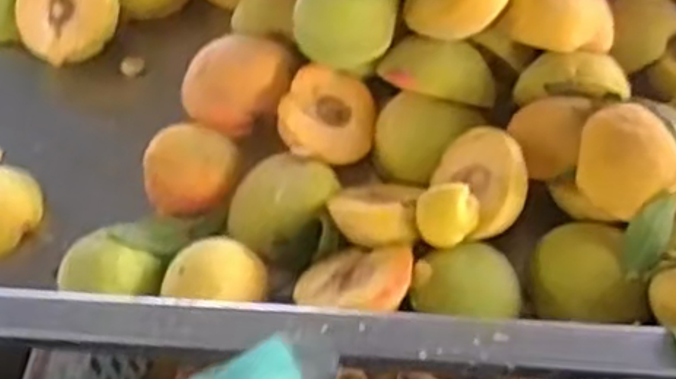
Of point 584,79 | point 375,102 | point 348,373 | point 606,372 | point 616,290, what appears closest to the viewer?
point 606,372

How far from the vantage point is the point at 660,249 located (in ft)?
1.410

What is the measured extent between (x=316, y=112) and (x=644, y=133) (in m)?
0.176

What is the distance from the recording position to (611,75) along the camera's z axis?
19.10 inches

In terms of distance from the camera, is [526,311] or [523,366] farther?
[526,311]

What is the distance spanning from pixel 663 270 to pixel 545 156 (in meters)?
0.084

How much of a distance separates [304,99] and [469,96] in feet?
0.298

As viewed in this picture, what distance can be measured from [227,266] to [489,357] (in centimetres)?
14.1

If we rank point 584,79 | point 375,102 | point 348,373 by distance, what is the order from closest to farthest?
point 584,79, point 375,102, point 348,373

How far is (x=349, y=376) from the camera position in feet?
2.518

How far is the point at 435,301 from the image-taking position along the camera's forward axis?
1.435 feet

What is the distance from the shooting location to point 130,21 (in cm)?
61.0

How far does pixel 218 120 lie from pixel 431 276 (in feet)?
0.516

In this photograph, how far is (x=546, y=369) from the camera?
0.393 metres

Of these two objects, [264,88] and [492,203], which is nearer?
[492,203]

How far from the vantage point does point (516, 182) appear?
45.0 centimetres

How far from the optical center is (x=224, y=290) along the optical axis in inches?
17.66

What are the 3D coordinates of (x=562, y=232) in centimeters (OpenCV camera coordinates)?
(11.2, 2.1, 45.6)

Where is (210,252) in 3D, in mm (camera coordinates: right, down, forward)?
(-64, 32, 466)

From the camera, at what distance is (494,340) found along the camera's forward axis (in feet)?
1.296

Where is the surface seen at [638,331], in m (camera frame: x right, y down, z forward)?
(0.128, 0.061, 0.392)

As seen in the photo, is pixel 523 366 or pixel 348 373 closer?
pixel 523 366

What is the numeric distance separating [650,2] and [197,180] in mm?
273
